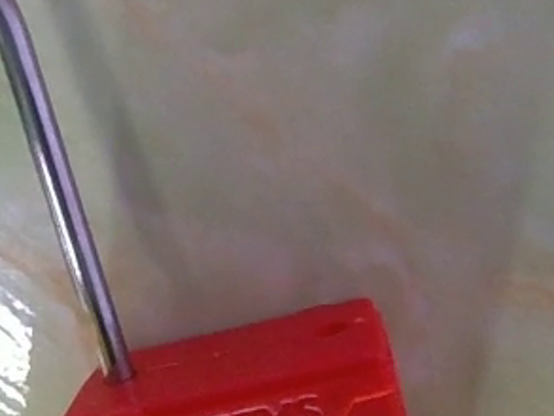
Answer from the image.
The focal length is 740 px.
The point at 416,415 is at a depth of 4.0 inches.
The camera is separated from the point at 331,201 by 3.8 inches.
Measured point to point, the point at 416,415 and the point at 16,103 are 2.7 inches apart.
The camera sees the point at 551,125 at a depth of 3.7 inches.
